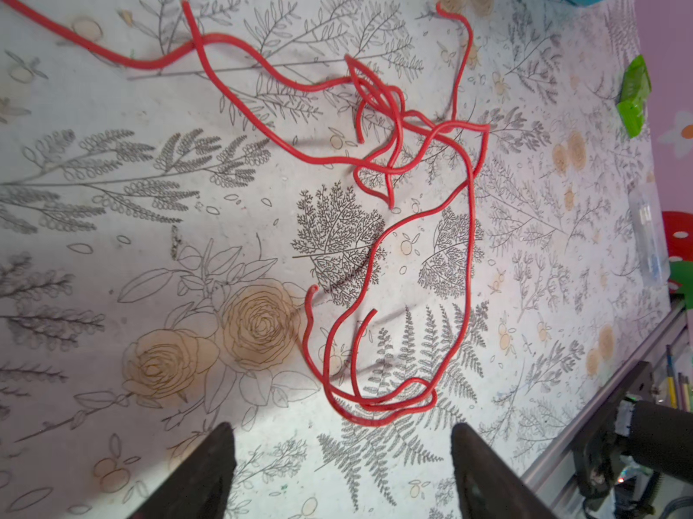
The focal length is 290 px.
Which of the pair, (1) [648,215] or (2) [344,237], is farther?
(1) [648,215]

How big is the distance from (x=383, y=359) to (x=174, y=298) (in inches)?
4.37

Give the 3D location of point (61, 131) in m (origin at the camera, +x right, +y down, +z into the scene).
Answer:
(-0.101, -0.043, 0.104)

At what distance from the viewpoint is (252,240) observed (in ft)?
0.441

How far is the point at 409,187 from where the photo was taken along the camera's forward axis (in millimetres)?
183

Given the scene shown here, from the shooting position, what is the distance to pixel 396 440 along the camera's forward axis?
0.169 metres

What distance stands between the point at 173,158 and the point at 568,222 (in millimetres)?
327

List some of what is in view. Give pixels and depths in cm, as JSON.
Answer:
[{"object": "small green wrapper", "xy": [635, 98], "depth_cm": 34.4}]

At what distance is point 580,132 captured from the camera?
302 mm

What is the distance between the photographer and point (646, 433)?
277 mm

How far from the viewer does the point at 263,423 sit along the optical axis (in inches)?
5.22

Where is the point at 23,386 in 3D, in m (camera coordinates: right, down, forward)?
(-0.107, 0.039, 0.095)

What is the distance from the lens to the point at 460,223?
20.5 cm

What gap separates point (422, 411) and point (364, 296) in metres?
0.082

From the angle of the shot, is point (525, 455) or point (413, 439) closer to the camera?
point (413, 439)

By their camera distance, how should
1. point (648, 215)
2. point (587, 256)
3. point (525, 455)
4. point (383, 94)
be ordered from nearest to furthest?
point (383, 94), point (525, 455), point (587, 256), point (648, 215)

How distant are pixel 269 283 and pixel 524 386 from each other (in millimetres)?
224

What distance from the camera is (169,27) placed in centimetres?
12.3
